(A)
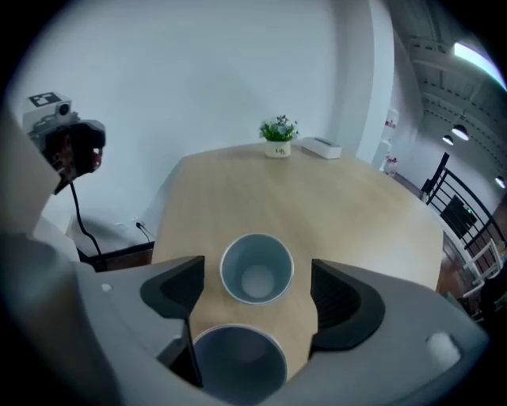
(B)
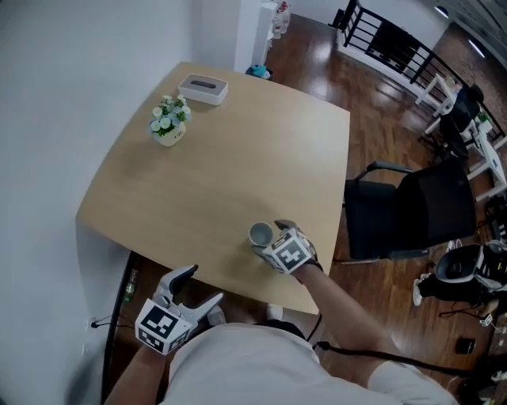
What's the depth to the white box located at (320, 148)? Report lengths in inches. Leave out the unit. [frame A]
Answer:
22.2
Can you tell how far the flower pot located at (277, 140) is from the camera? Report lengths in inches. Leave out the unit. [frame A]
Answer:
19.6
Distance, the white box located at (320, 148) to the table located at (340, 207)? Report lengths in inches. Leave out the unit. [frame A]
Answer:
16.5
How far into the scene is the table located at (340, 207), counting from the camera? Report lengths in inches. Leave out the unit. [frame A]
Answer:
11.6
